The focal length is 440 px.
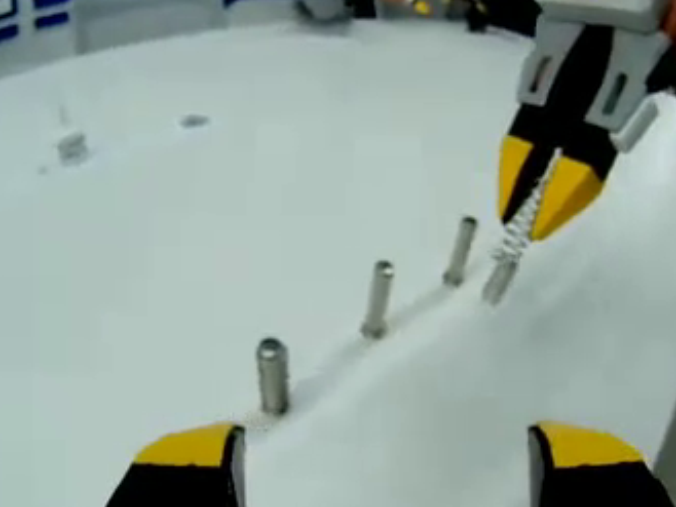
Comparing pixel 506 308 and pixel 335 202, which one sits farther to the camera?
pixel 335 202

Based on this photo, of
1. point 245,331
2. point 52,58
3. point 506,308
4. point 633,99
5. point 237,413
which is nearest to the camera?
point 633,99

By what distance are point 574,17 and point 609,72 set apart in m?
0.038

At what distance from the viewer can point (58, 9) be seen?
1.471 metres

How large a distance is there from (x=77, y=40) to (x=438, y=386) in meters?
1.071

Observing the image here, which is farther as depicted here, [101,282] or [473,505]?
[101,282]

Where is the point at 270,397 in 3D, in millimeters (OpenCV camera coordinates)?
(-37, 77, 224)

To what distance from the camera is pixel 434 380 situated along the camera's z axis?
0.262 m

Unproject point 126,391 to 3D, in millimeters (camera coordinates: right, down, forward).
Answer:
(-130, 85, 235)

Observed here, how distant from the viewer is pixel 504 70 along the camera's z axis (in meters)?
0.941

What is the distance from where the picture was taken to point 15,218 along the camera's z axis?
347mm

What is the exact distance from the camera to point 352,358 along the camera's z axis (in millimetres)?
273

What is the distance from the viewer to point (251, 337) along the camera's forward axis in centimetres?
27.9

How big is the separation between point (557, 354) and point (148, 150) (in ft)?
1.519

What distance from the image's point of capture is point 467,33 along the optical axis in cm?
134.5

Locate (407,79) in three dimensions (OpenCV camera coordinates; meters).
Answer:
(0.129, -0.331, 0.772)

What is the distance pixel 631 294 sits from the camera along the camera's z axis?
13.11 inches

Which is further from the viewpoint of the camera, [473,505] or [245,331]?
[245,331]

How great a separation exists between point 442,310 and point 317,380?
11.0 centimetres

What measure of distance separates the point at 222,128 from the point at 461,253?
0.353m

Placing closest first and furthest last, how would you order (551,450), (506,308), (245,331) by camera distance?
(551,450) < (245,331) < (506,308)

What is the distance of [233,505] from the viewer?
0.259ft

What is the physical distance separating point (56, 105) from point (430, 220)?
60.7 cm
